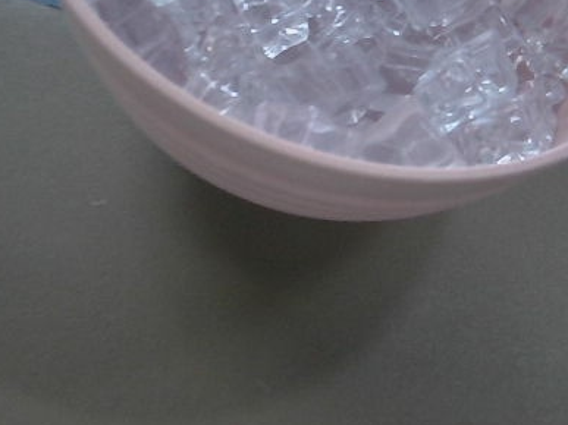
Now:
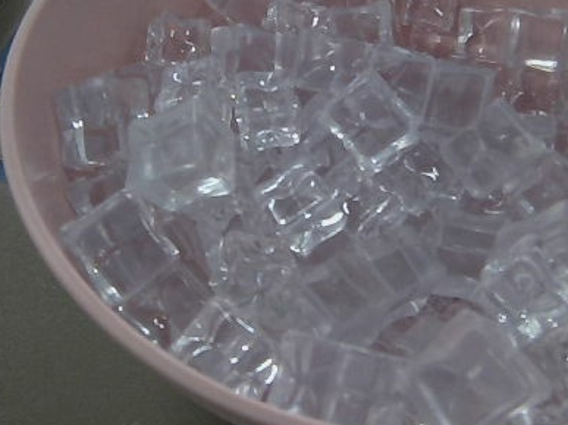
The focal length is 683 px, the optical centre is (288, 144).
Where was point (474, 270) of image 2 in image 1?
[408, 87]
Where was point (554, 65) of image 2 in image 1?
out of view
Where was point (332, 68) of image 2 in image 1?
out of view
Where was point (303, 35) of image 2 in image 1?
out of view
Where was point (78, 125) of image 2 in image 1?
out of view
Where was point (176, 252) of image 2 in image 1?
[161, 35]
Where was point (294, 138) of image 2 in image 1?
out of view
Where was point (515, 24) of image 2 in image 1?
out of view
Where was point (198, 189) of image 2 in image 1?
out of view
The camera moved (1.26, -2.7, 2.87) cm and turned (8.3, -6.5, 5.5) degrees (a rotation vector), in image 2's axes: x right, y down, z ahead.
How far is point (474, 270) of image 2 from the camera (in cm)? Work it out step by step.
Same point in image 1: (408, 87)
Lens distortion: small
Without the rotation = (408, 87) rotated by (-8.3, 6.5, -5.5) degrees = (488, 171)
Parallax in y = 171 - 270 = -99 px
Pixels from centre = 171 - 144 = 27 px
Depth = (focal length * move down - pixels from centre * move ahead) / parallax = (683 * (-2.7) - 27 * 2.87) / (-99) = (-1844.1 - 77.49) / (-99) = -1921.59 / (-99) = 19.4 cm
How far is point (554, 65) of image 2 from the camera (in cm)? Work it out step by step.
Same point in image 1: out of view, so can't triangulate
Depth by eye: about 23.6 cm
